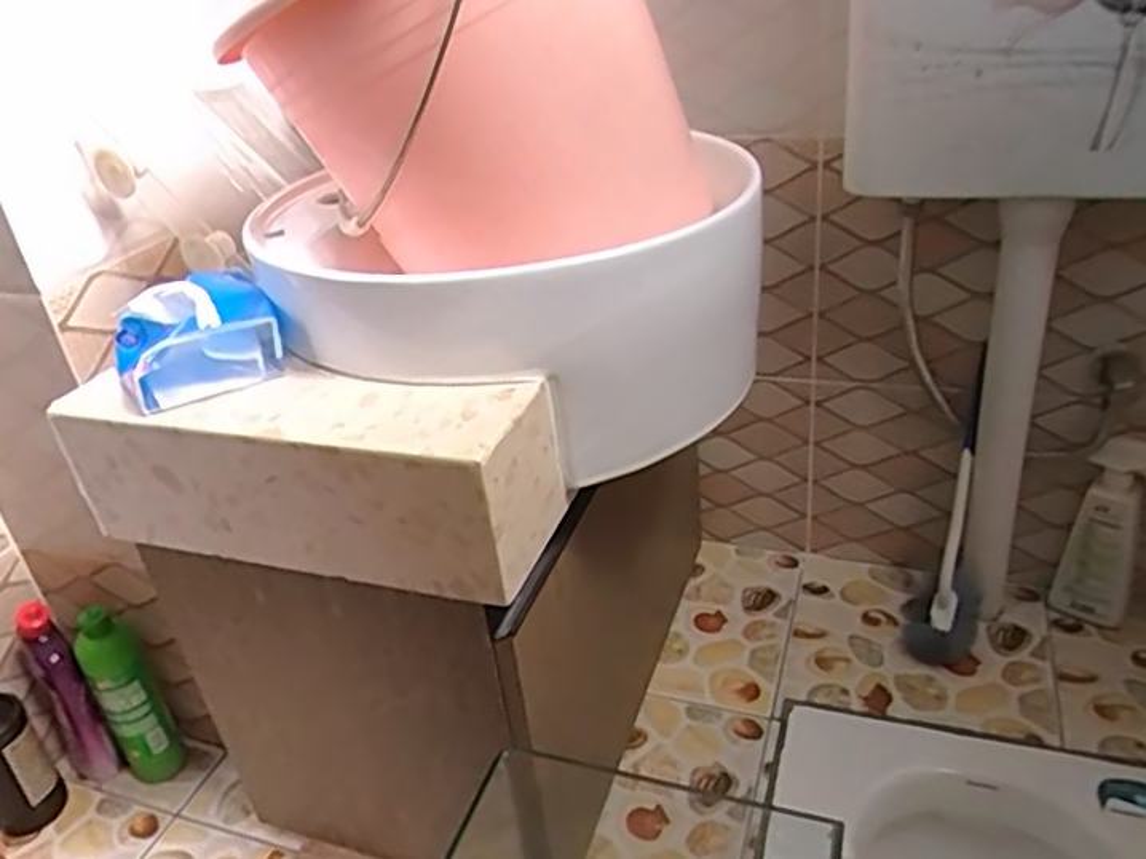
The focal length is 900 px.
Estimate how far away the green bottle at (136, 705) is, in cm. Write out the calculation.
Edges: (86, 607), (169, 779)
Real span ≈ 21.2 cm
Span in the image = √((169 - 86)² + (779 - 607)²) = 191 px
Distance from the camera = focal length × real span / span in the image = 900 × 21.2 / 191 = 99.9 cm
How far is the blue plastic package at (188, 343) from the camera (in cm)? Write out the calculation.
Edges: (114, 361), (278, 312)
Real span ≈ 13.1 cm
Span in the image = √((278 - 114)² + (361 - 312)²) = 171 px
Distance from the camera = focal length × real span / span in the image = 900 × 13.1 / 171 = 68.9 cm
